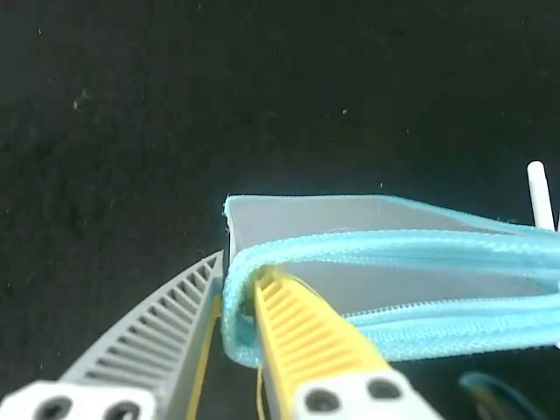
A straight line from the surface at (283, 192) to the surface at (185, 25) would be 0.185 m long.
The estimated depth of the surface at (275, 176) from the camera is 0.326 m.
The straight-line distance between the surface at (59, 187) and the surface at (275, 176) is 0.176 m.
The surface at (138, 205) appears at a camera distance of 0.321 m.
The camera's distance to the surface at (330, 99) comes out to 0.345 m.
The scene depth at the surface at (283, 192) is 0.323 m.
